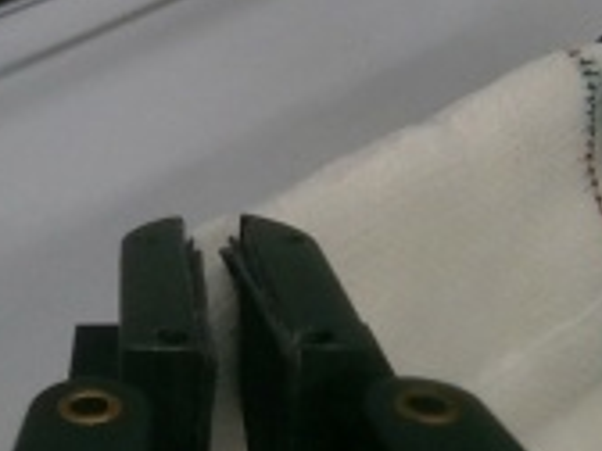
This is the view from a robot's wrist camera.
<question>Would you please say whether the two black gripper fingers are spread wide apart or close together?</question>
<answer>Close together, with a narrow gap</answer>
<question>Give me the depth of the spot at pixel [431, 66].</question>
<answer>approx. 0.271 meters</answer>
<question>Distance, the spot at pixel [51, 309] to the cloth at [449, 241]?</question>
<answer>approx. 0.087 meters</answer>
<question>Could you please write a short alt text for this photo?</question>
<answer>A black robot gripper is positioned over a cream cloth with coloured stitching on a pale grey surface.</answer>
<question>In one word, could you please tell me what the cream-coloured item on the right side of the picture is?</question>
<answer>Cloth</answer>
